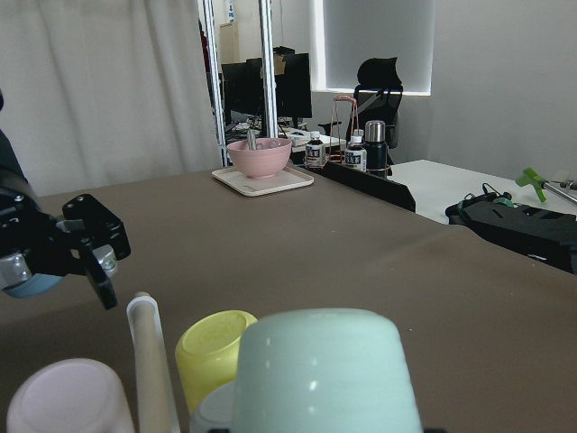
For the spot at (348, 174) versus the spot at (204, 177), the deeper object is the spot at (204, 177).
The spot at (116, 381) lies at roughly 24 centimeters from the camera.
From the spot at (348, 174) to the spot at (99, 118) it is 116 centimeters.
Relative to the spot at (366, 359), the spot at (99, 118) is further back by 160 centimeters.
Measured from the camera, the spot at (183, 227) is 90 centimeters away.
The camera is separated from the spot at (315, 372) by 12 centimeters.
